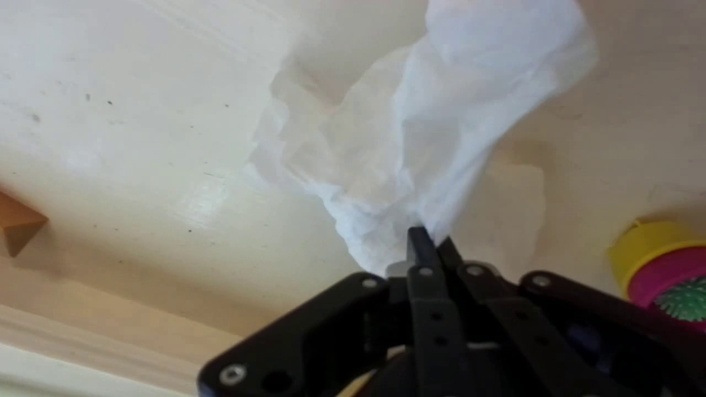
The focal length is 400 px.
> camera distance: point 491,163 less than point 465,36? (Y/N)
N
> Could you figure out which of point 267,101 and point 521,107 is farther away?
Point 267,101
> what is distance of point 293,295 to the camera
309mm
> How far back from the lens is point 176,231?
269mm
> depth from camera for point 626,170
238mm
